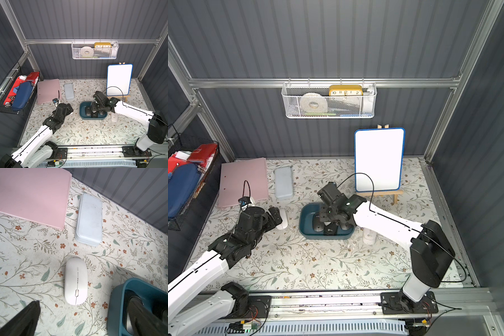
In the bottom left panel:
Q: Fingertips to the white mouse @ <76, 281>: how far (inches)? Just the number.
A: 5.3
